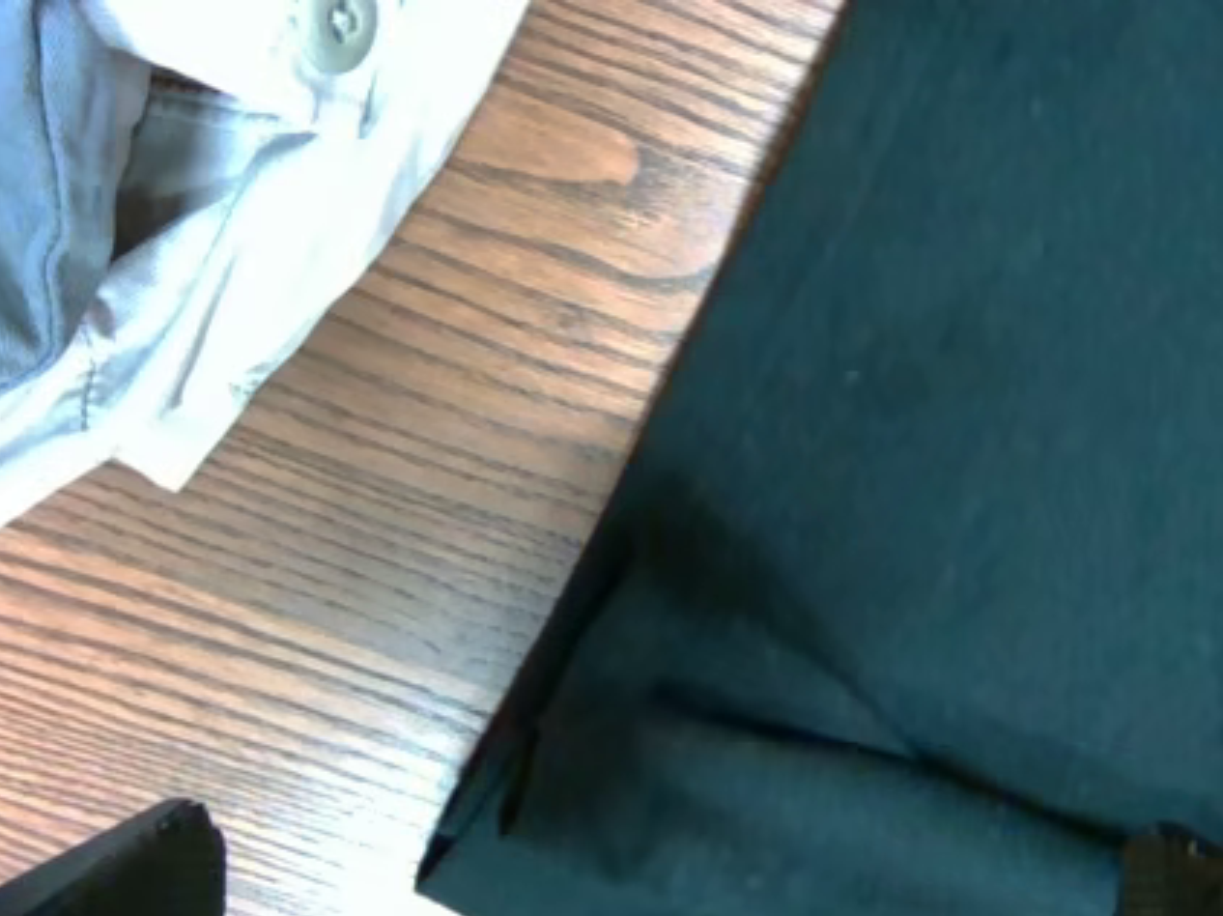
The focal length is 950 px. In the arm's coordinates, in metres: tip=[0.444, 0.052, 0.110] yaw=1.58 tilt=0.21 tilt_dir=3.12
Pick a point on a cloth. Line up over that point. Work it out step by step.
Cloth: at (282, 169)
Where the gripper would land: (669, 549)
Gap right in the image ~ -0.068 m
Gap up in the image ~ 0.075 m
Image right, in the arm's axes = (cos(yaw), sin(yaw)) = (cos(1.58), sin(1.58)) = (-0.009, 1.000)
Image up, in the arm's axes = (-sin(yaw), cos(yaw)) = (-1.000, -0.009)
Move = gap right * image right + gap up * image up = -0.068 * (-0.009, 1.000) + 0.075 * (-1.000, -0.009) = (-0.074, -0.069) m
Target = tip + move = (0.444, 0.052) + (-0.074, -0.069) = (0.370, -0.017) m
Length of the move = sqrt((-0.074)**2 + (-0.069)**2) = 0.101 m
Lined up already (within 0.02 m)? 0.101 >= 0.02, so no
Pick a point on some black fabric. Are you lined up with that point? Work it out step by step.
Black fabric: at (1094, 549)
Where the gripper would land: (669, 549)
Gap right in the image ~ 0.093 m
Gap up in the image ~ 0.001 m
Image right, in the arm's axes = (cos(yaw), sin(yaw)) = (cos(1.58), sin(1.58)) = (-0.009, 1.000)
Image up, in the arm's axes = (-sin(yaw), cos(yaw)) = (-1.000, -0.009)
Move = gap right * image right + gap up * image up = 0.093 * (-0.009, 1.000) + 0.001 * (-1.000, -0.009) = (-0.002, 0.093) m
Target = tip + move = (0.444, 0.052) + (-0.002, 0.093) = (0.442, 0.145) m
Length of the move = sqrt((-0.002)**2 + 0.093**2) = 0.093 m
Lined up (within 0.02 m)? 0.093 >= 0.02, so no
